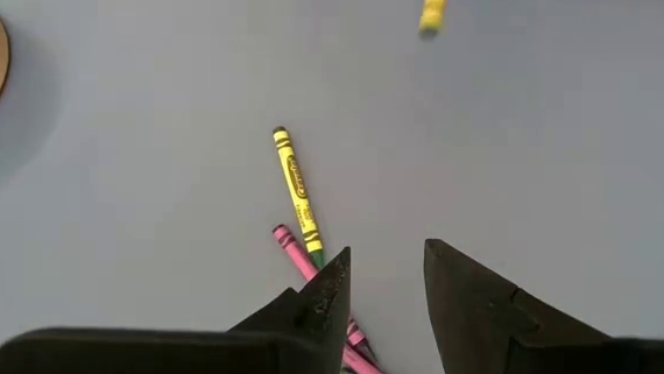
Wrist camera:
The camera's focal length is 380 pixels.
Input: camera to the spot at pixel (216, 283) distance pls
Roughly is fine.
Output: The camera is 23 cm from the spot at pixel (216, 283).
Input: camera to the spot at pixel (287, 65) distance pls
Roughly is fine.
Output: The camera is 25 cm from the spot at pixel (287, 65).
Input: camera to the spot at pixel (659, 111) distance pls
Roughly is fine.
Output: The camera is 21 cm from the spot at pixel (659, 111).
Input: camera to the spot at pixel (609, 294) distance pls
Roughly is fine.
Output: The camera is 19 cm from the spot at pixel (609, 294).
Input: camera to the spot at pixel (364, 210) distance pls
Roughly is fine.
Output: The camera is 22 cm from the spot at pixel (364, 210).
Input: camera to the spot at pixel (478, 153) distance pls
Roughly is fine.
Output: The camera is 22 cm from the spot at pixel (478, 153).
